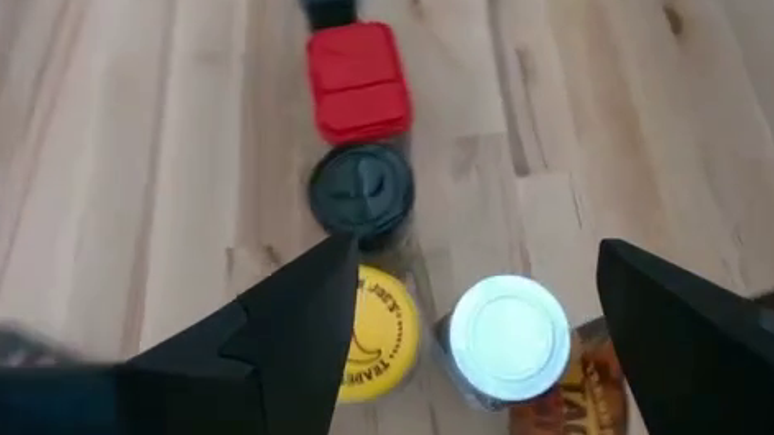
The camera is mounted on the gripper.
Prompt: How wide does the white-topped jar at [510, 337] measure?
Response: 0.045 m

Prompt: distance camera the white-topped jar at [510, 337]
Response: 0.193 m

